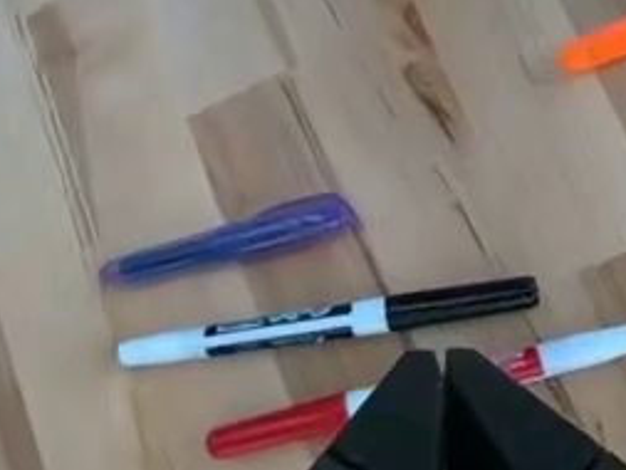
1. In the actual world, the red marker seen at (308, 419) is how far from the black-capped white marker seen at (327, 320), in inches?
Approximately 1.2 in
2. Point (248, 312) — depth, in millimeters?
Approximately 267 mm
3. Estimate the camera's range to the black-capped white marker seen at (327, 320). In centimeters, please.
Approximately 25.1 cm
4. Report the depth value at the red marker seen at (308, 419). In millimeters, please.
Approximately 249 mm
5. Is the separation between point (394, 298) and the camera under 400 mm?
Yes
